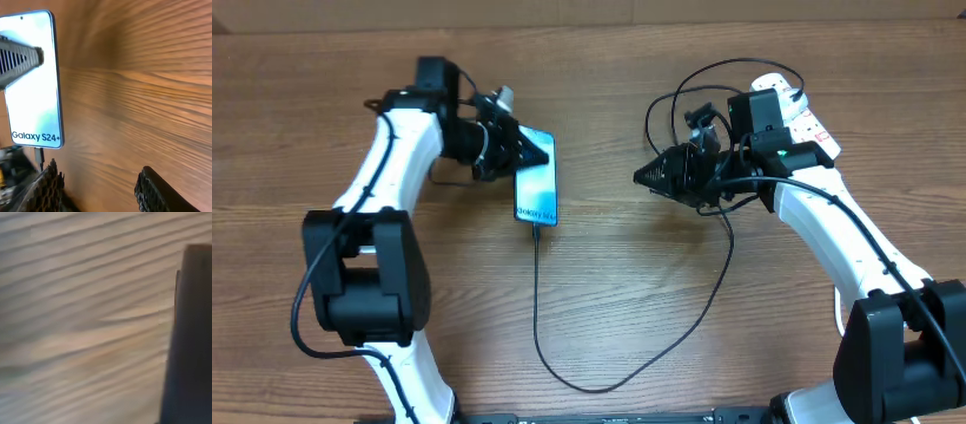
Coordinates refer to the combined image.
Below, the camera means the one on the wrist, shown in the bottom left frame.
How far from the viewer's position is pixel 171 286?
24.3 cm

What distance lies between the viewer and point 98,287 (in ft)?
0.68

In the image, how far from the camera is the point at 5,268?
17.4 centimetres

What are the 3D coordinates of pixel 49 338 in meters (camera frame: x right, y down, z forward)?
(-0.028, 0.010, 0.198)

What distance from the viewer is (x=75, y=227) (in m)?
0.19

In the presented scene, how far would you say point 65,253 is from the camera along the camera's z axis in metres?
0.19

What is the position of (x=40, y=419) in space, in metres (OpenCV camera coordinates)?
(-0.034, 0.054, 0.209)

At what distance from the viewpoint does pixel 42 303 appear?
7.47 inches

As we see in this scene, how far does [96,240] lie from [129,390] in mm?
103

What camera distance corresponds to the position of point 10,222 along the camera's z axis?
6.69 inches

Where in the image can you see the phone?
[203,379]

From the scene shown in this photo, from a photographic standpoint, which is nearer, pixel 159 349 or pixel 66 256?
pixel 66 256

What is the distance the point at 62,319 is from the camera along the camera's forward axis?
0.20 meters

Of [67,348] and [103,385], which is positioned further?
[103,385]

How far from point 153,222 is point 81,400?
11.3 centimetres

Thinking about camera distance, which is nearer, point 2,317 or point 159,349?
point 2,317
